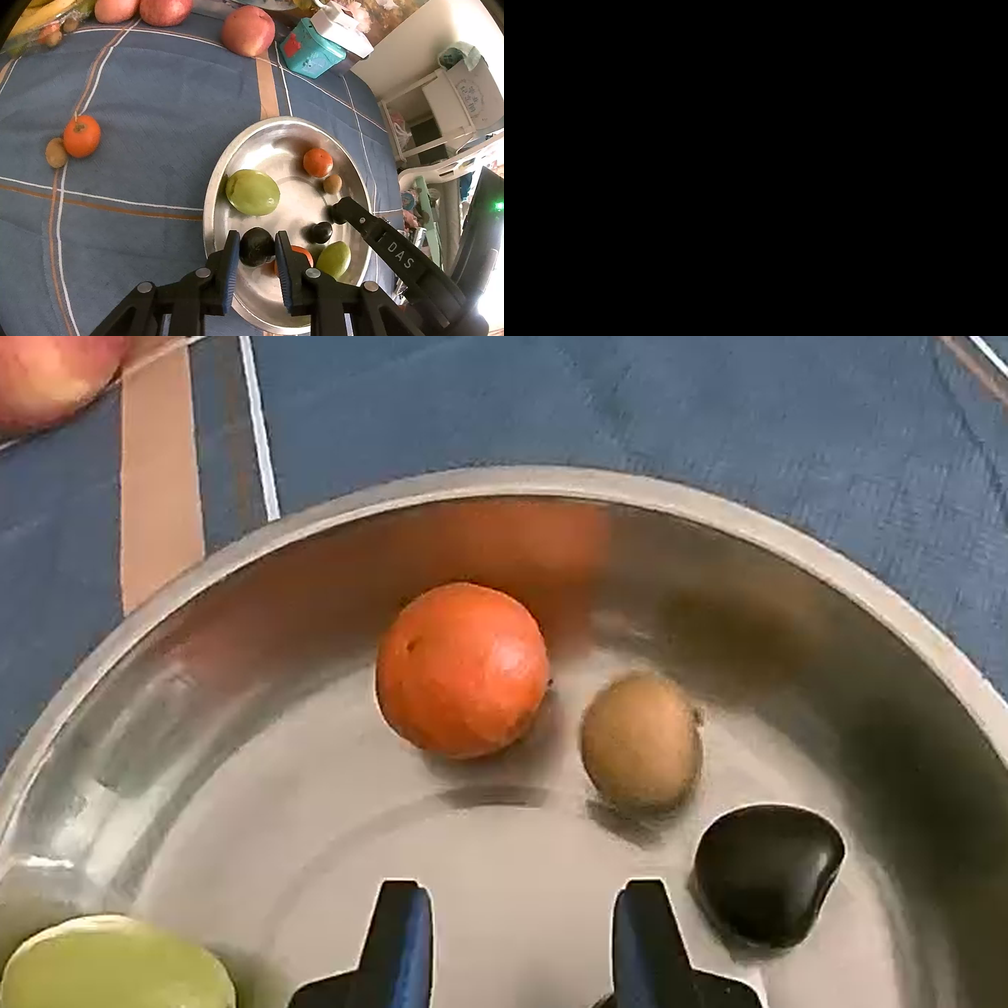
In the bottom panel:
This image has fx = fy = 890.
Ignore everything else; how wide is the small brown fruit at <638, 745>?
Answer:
2.5 centimetres.
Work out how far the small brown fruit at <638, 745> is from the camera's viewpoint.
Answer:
16.9 centimetres.
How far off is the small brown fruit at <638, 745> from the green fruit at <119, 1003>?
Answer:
11.3 centimetres.
